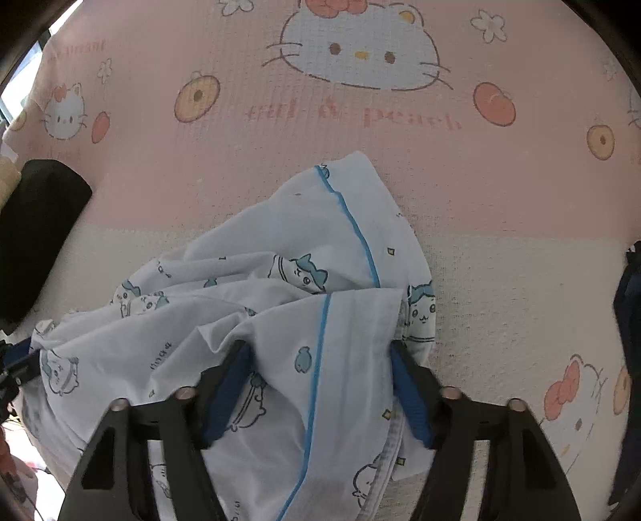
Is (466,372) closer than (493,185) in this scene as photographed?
Yes

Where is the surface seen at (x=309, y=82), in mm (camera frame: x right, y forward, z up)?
(-9, 186, 187)

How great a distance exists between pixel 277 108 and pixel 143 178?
0.145m

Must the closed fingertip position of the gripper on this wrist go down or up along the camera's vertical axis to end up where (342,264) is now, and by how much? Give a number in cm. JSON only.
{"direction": "up", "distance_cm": 4.2}

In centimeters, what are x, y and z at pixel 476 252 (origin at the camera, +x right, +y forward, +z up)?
(10.4, 13.7, 1.5)

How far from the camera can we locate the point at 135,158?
18.5cm

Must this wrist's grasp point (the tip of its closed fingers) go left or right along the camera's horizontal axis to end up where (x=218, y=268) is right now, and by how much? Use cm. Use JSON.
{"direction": "left", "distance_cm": 5.6}

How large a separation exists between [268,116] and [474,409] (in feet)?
0.805

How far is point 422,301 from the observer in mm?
118

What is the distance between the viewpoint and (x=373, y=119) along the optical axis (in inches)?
7.22

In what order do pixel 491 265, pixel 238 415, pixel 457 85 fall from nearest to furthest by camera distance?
pixel 238 415
pixel 491 265
pixel 457 85

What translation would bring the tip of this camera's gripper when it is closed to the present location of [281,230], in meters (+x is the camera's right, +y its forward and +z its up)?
(-0.022, 0.004, 0.061)

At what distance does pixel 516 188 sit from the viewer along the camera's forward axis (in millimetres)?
154

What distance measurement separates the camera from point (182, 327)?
111 millimetres

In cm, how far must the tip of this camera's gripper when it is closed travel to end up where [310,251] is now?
4.9

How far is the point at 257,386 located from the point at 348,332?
49mm

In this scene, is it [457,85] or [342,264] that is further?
[457,85]

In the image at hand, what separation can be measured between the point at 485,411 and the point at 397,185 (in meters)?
0.148

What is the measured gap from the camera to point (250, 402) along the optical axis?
10.1cm

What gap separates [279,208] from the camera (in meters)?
0.137

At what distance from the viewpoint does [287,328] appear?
0.104 m

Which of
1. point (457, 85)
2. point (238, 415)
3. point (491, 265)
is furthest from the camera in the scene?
point (457, 85)

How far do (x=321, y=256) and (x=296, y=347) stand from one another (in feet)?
0.161

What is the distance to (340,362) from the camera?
0.325 ft

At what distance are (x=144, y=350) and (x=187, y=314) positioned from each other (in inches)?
1.40

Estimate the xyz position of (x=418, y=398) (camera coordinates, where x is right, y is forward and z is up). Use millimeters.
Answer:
(35, 73, -43)

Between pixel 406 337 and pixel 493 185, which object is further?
pixel 493 185
